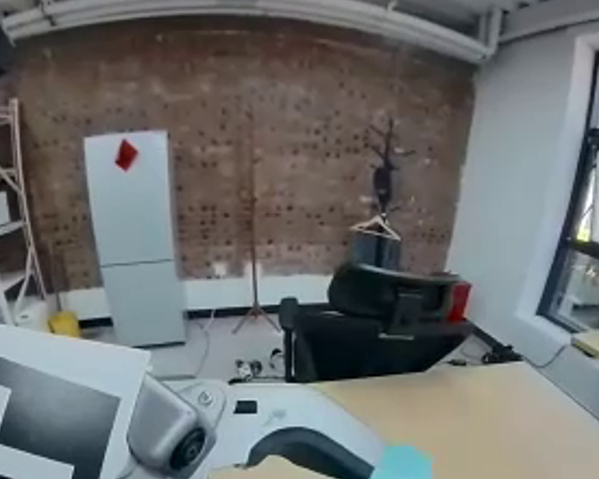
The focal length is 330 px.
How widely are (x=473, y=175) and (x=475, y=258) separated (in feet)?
2.669

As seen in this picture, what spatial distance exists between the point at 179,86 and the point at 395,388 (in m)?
2.815

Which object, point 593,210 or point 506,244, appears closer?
point 593,210

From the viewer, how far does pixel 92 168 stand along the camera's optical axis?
2.125 metres

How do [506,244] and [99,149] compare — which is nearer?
[99,149]

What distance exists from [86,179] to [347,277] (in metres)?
2.738

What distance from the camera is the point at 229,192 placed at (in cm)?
294.0

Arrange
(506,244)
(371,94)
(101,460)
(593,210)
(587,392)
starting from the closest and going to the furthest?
1. (101,460)
2. (587,392)
3. (593,210)
4. (506,244)
5. (371,94)

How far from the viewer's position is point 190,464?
9.6 cm

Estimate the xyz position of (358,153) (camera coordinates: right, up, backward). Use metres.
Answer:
(0.505, 0.780, -3.063)

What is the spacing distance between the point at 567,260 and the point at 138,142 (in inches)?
128.12

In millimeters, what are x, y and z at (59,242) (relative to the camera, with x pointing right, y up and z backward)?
(-2081, 113, -2714)

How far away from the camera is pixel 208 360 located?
2278 millimetres

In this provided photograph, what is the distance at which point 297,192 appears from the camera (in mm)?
3042

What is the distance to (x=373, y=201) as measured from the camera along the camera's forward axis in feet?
10.413

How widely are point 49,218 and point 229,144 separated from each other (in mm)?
1647

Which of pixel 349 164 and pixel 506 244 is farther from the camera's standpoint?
pixel 349 164

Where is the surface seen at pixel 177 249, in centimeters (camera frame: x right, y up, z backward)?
(-93.1, -4.2, -256.7)

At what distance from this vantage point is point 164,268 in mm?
2340

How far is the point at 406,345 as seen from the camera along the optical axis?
817 mm

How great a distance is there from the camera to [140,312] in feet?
7.713

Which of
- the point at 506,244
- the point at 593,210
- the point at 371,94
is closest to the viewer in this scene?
the point at 593,210

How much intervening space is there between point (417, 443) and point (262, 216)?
2621 millimetres
